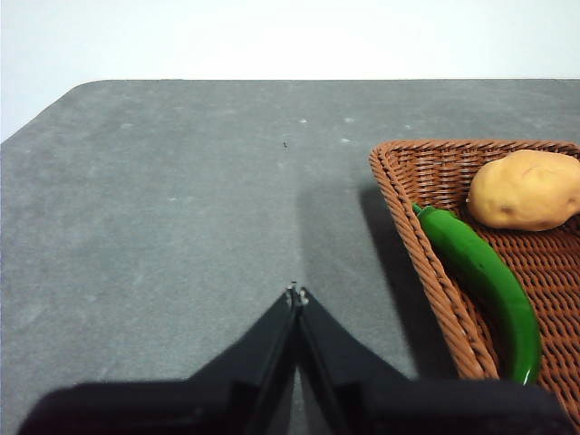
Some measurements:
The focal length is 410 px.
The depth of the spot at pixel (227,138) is 511 mm.
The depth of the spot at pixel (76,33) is 644 mm.
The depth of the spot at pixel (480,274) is 261 mm.
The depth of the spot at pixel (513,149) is 363 mm.
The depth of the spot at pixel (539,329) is 233 mm.
